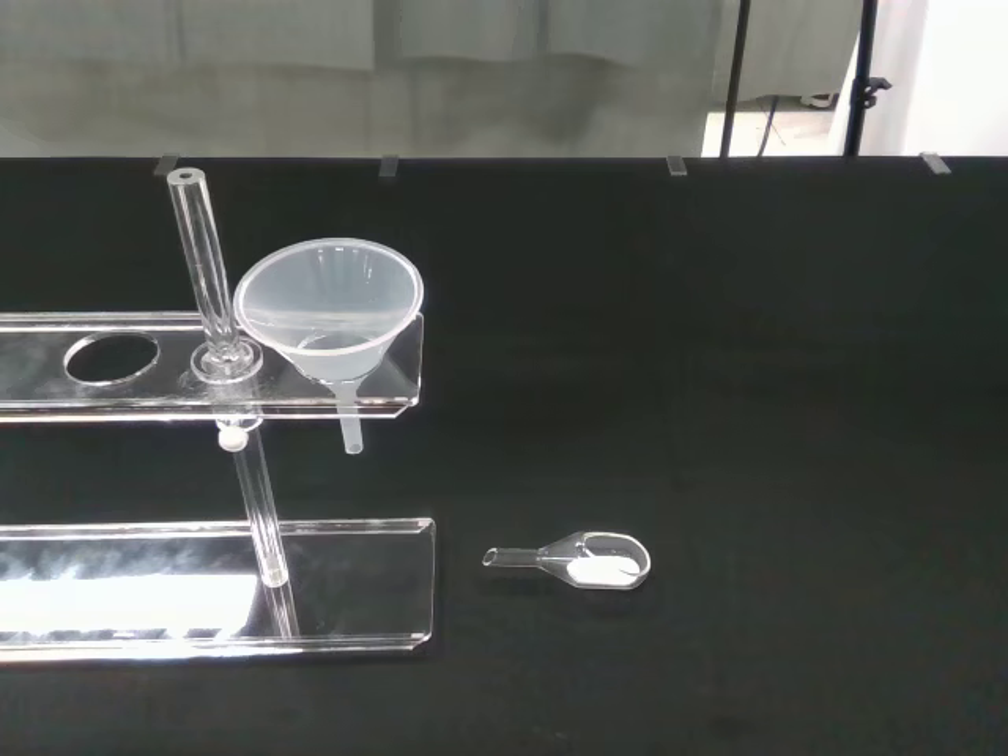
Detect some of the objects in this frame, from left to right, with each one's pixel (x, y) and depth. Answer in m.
clear acrylic stand: [260, 585]; 0.604 m
clear plastic funnel: [334, 309]; 0.502 m
clear plastic scoop: [588, 559]; 0.616 m

